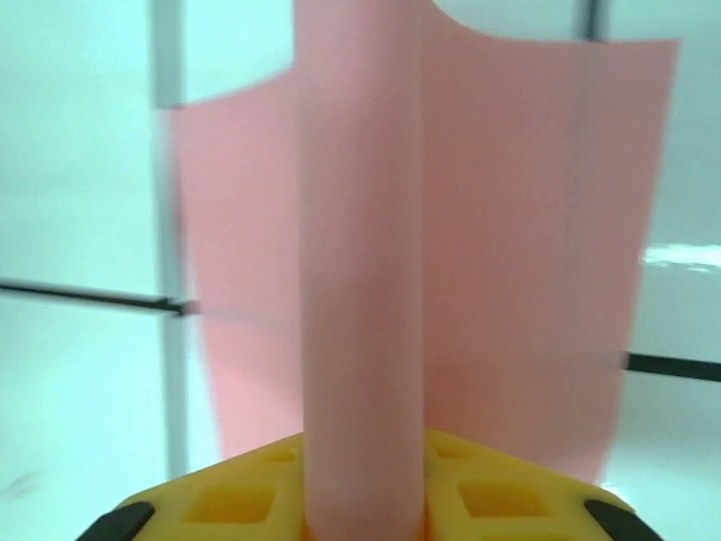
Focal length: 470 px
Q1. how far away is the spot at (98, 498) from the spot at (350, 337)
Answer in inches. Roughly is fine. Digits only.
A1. 5

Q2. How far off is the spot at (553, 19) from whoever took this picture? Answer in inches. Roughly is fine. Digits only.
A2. 4

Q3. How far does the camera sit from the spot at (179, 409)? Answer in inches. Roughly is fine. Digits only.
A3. 5

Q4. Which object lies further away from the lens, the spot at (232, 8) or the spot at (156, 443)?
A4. spot at (156, 443)

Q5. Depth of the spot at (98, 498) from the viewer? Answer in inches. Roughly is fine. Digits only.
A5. 6

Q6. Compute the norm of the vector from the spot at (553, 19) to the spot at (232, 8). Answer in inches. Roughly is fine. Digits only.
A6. 3

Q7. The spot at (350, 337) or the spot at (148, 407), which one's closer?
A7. spot at (350, 337)

